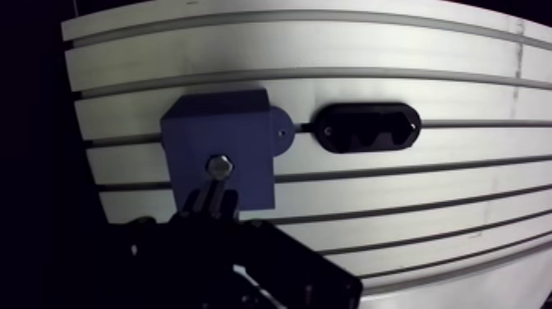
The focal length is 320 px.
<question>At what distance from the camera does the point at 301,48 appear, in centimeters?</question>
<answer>25.2 centimeters</answer>
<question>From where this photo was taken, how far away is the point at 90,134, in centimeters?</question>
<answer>27.1 centimeters</answer>
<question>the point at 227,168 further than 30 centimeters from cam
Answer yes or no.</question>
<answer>No</answer>
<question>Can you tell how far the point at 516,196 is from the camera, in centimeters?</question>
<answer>33.8 centimeters</answer>
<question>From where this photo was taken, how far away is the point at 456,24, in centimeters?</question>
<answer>24.9 centimeters</answer>
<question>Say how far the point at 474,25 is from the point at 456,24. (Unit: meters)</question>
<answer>0.021 meters</answer>
